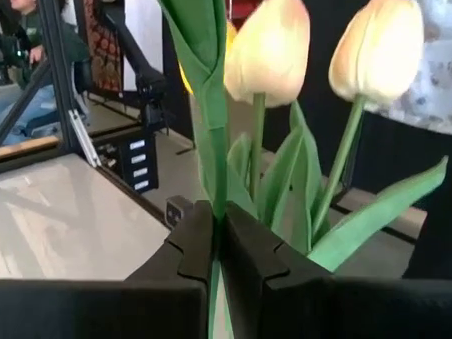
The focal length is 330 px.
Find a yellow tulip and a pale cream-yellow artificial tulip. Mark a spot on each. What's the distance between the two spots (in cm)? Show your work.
Yellow tulip: pixel (379, 49), depth ~ 12.7 cm
Pale cream-yellow artificial tulip: pixel (266, 60), depth ~ 11.6 cm
Gap in the image plane ~ 4.9 cm
Depth gap = 12.7 - 11.6 = 1.1 cm
Straight-line distance = sqrt(gap in the image plane**2 + depth gap**2) = sqrt(4.9**2 + 1.1**2) = 5.0 cm
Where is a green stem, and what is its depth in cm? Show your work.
Location: (359, 100)
Edge pixels: (315, 234), (361, 96)
Span in the image = sqrt((361 - 315)**2 + (234 - 96)**2) = 145 px
Real span ~ 6.5 cm
Depth = focal length * real span / span in the image = 330 * 6.5 / 145 = 14.8 cm
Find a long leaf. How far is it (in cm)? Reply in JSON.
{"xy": [357, 227], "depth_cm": 14.2}
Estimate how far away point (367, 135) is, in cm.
200.6
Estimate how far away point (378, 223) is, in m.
0.141
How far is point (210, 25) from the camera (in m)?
0.075
